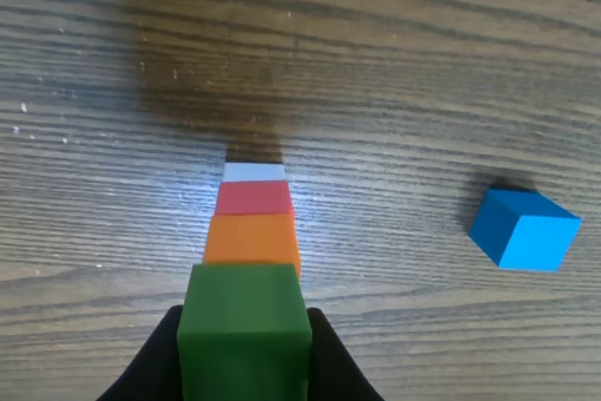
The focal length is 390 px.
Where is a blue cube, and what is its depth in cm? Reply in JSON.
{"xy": [523, 227], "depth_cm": 15.6}
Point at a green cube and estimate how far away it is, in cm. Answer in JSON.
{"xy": [244, 313], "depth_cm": 8.0}
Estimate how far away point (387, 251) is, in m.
0.192
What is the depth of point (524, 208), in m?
0.160
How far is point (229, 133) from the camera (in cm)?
16.5
